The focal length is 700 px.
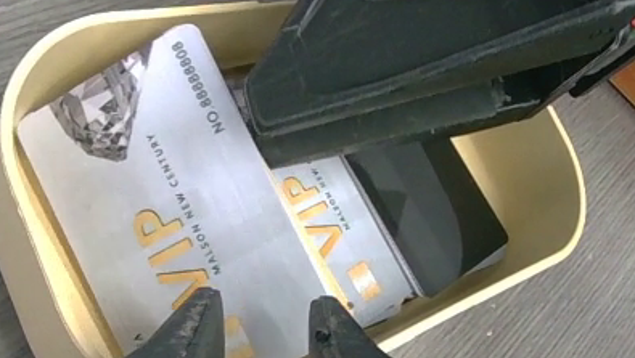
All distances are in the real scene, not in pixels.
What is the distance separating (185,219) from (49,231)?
1.27 inches

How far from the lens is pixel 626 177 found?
349 mm

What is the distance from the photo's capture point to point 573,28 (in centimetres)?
14.2

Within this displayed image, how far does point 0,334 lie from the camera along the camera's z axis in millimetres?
163

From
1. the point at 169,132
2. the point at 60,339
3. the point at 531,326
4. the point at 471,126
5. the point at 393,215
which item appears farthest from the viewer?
the point at 531,326

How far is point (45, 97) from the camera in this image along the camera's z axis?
0.538 ft

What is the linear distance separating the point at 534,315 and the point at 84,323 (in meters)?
0.190

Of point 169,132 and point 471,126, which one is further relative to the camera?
point 471,126

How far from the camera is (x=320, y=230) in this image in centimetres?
19.6

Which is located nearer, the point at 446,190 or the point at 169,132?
the point at 169,132

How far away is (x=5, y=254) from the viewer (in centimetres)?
15.5

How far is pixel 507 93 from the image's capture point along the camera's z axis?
0.185 metres

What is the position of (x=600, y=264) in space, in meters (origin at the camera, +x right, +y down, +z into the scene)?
(0.123, 0.038, 0.309)

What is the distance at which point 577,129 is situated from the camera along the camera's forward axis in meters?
0.341

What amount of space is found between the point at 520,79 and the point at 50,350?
0.440 ft

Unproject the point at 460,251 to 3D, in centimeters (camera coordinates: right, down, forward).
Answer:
(4.6, 2.4, 22.6)

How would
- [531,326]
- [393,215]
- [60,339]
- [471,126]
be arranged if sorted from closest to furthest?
1. [60,339]
2. [471,126]
3. [393,215]
4. [531,326]

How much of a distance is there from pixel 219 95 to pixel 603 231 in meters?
0.221

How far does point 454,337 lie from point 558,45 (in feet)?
0.420

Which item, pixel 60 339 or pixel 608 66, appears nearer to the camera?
pixel 60 339

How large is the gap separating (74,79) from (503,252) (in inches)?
5.85

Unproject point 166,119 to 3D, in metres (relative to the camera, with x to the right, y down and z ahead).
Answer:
(-0.036, -0.014, 0.162)

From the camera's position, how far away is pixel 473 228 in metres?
0.233
